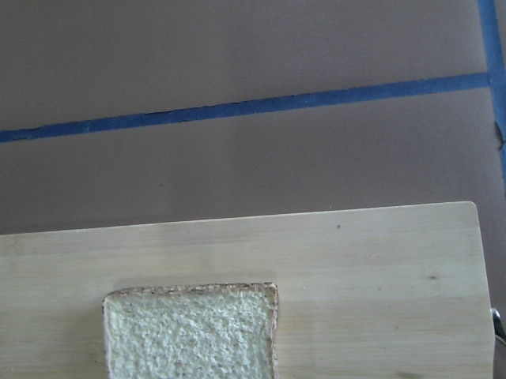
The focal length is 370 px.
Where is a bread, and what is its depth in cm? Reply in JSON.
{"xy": [238, 316], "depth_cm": 22.4}
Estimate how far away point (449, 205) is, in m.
0.222
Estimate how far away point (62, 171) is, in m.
0.279
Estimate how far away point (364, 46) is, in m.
0.253
